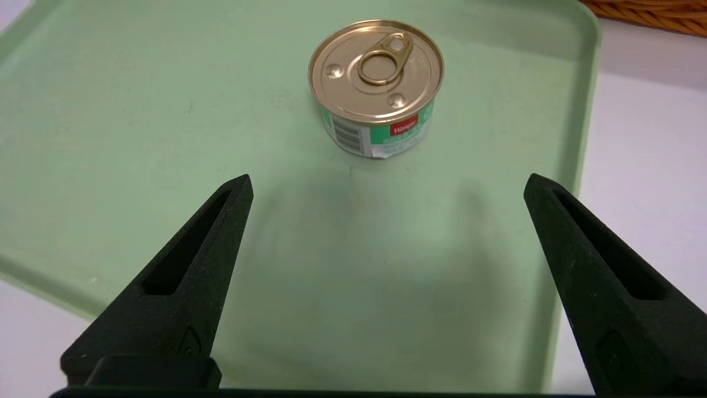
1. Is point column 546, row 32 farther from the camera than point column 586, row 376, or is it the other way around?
point column 546, row 32
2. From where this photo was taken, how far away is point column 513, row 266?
~7 in
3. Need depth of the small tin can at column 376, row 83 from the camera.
~7 in
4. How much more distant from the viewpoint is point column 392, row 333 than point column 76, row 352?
~4 in
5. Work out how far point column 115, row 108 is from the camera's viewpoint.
~9 in
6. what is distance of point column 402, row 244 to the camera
~7 in
